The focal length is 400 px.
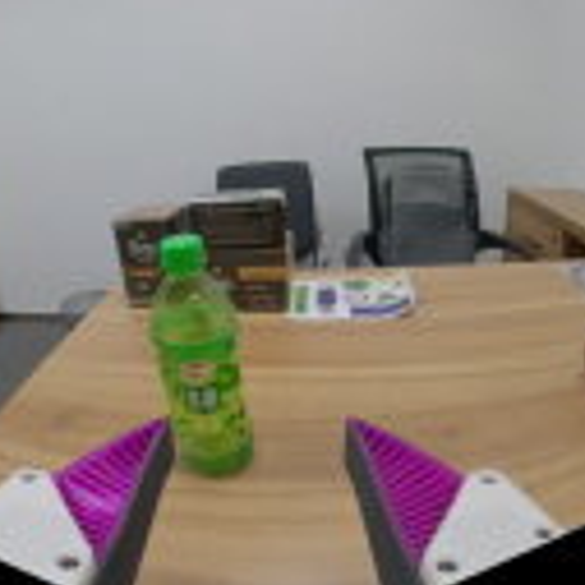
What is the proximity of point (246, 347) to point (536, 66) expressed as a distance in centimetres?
190.3

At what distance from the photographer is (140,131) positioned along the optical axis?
64.42 inches

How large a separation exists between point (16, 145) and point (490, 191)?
241.3 cm

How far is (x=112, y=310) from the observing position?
1.992 ft

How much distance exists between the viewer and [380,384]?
424 millimetres

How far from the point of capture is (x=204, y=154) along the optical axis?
5.500 ft

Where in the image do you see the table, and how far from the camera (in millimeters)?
[292, 513], 279 millimeters

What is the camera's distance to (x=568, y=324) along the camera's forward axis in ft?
1.594

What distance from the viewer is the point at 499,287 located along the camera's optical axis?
0.613 m

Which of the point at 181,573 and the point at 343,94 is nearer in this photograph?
the point at 181,573

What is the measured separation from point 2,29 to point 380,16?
1968 mm

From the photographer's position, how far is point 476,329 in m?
0.507

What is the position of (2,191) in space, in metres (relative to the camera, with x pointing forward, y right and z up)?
(1.758, -1.604, 0.544)

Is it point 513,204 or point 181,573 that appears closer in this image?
point 181,573

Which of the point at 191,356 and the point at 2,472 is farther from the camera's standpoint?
the point at 2,472

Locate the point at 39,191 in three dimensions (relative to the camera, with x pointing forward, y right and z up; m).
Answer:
(1.759, -1.320, 0.518)

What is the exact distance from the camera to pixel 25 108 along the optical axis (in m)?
1.575

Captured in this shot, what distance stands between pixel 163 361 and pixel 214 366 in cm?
3.7
